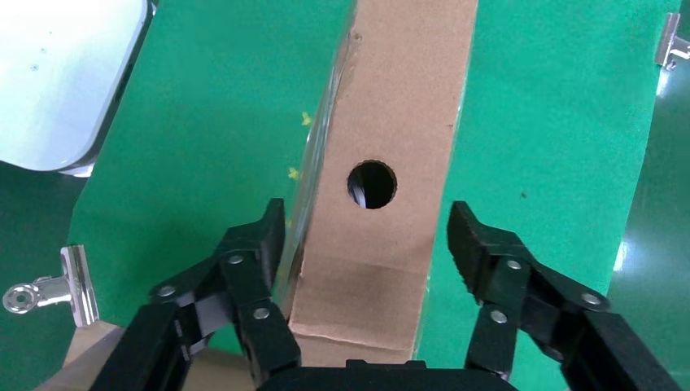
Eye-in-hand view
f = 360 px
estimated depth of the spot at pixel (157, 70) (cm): 38.2
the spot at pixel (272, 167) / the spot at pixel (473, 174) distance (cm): 23.1
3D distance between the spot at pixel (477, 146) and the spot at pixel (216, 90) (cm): 30.2
